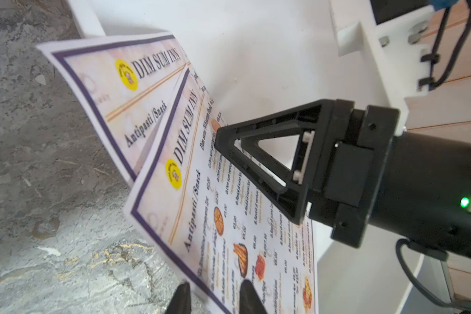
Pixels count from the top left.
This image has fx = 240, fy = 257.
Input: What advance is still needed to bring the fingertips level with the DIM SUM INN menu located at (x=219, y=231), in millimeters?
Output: roughly 31 mm
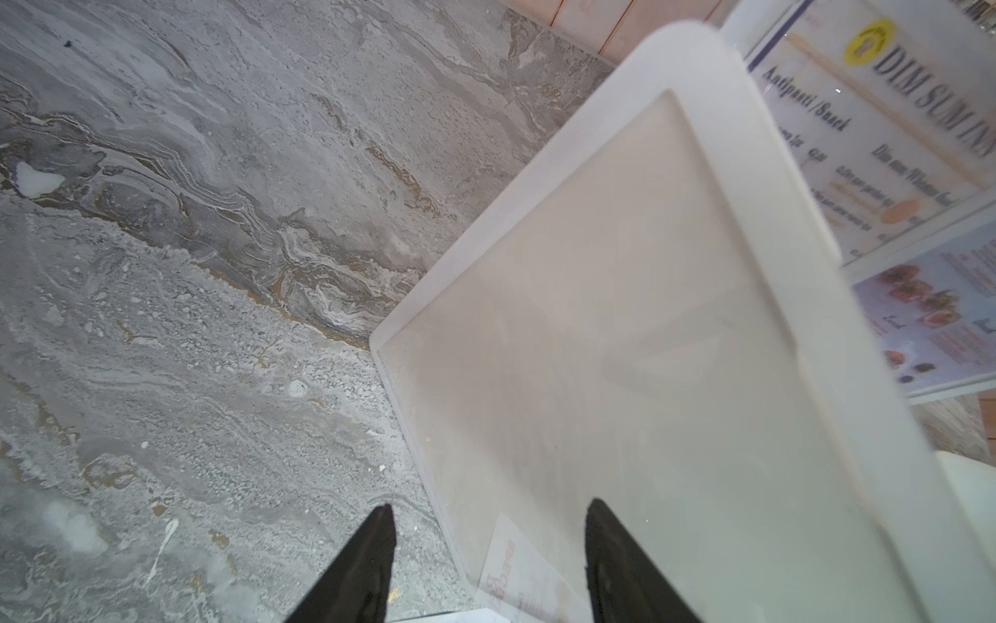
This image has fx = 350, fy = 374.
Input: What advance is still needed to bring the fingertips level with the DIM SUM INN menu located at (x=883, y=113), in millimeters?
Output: roughly 96 mm
